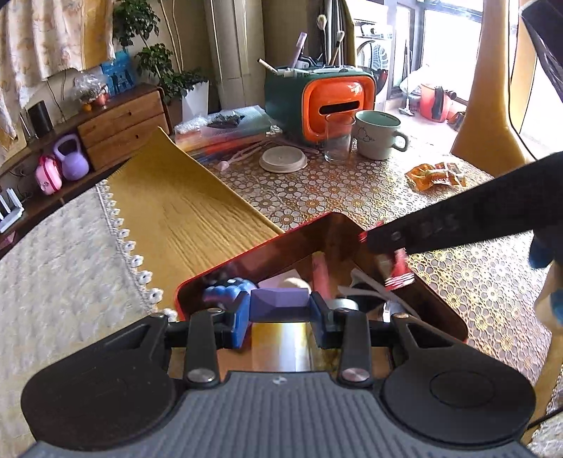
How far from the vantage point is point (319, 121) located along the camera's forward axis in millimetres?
438

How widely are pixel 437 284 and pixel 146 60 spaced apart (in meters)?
1.713

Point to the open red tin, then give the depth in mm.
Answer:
[267,246], 238 mm

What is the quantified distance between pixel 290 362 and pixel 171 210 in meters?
0.300

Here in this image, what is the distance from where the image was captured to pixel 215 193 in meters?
0.390

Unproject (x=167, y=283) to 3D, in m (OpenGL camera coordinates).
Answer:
(-0.130, -0.056, -0.285)

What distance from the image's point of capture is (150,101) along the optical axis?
1.191 meters

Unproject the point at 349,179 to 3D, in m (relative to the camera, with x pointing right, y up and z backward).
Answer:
(0.116, 0.090, -0.414)

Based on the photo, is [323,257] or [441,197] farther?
[441,197]

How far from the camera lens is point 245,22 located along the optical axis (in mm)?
1167

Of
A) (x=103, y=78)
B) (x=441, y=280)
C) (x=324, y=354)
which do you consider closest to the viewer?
(x=324, y=354)

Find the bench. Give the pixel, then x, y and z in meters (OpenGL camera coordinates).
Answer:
(352,197), at (0.109, 0.055, -0.381)

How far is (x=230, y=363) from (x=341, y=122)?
397 millimetres

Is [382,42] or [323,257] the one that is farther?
[382,42]

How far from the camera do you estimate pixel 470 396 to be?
0.136 feet

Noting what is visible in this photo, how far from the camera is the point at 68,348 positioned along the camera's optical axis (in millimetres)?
215

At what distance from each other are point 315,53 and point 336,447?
1598mm

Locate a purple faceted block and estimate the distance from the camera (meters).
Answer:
(279,299), 0.145 meters

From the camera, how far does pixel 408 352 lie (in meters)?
0.066

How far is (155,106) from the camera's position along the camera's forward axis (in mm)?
1224
